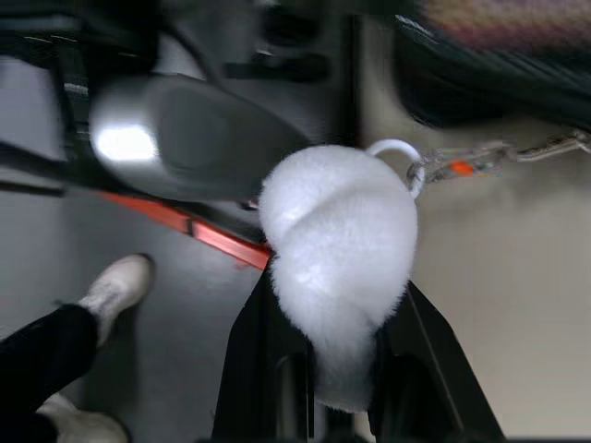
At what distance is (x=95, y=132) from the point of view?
9.26 inches

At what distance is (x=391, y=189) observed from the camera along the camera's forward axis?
7.3 centimetres

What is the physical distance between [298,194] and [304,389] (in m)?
0.036

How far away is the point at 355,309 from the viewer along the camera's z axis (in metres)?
0.066

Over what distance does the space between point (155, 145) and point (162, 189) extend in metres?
0.034

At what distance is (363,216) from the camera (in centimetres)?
6.6

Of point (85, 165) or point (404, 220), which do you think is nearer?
point (404, 220)

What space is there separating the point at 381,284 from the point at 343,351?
14 mm

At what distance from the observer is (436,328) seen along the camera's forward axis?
6.8 centimetres

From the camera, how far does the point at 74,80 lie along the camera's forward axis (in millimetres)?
225

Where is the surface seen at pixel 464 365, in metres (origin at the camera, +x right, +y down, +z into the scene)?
(0.031, 0.025, 0.064)

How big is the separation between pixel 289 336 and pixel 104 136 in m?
0.224

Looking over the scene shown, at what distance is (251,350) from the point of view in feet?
0.206

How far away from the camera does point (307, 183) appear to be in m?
0.074

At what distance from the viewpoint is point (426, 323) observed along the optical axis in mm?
68

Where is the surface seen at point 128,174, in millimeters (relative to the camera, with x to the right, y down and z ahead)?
(-110, -32, 247)

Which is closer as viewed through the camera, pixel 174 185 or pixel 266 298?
pixel 266 298

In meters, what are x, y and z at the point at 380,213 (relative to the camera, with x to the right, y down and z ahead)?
(0.017, -0.001, 0.068)

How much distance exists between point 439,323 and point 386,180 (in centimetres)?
3.0

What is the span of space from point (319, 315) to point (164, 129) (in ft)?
0.694

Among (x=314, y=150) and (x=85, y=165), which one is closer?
(x=314, y=150)
